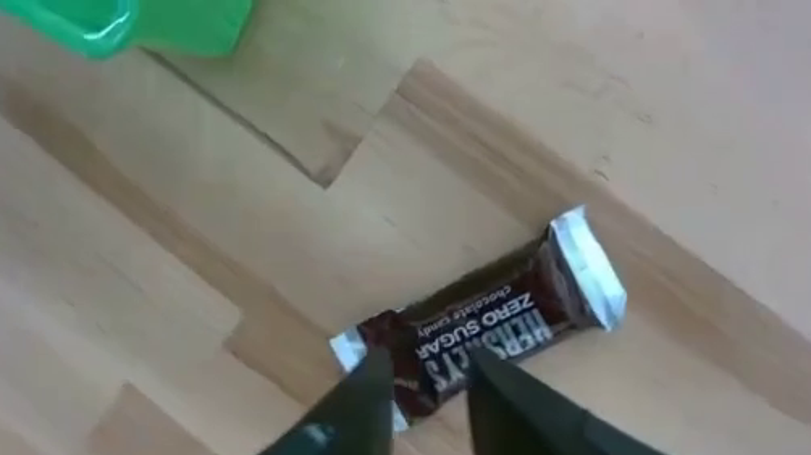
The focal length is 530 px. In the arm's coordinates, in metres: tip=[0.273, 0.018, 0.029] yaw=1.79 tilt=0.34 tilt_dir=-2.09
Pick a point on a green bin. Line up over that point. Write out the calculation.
Green bin: at (191, 26)
Where the gripper would land: (462, 343)
Offset right in the picture: about -0.057 m
Offset up in the picture: about 0.075 m
Picture right, in the arm's axes = (cos(yaw), sin(yaw)) = (cos(1.79), sin(1.79)) = (-0.217, 0.976)
Picture up, in the arm's axes = (-sin(yaw), cos(yaw)) = (-0.976, -0.217)
Move = offset right * picture right + offset up * picture up = -0.057 * (-0.217, 0.976) + 0.075 * (-0.976, -0.217) = (-0.061, -0.072) m
Goal = tip + move = (0.273, 0.018) + (-0.061, -0.072) = (0.212, -0.054) m
Distance to move = sqrt((-0.061)^2 + (-0.072)^2) = 0.094 m
Already lined up (within 0.02 m)? 0.094 >= 0.02, so no
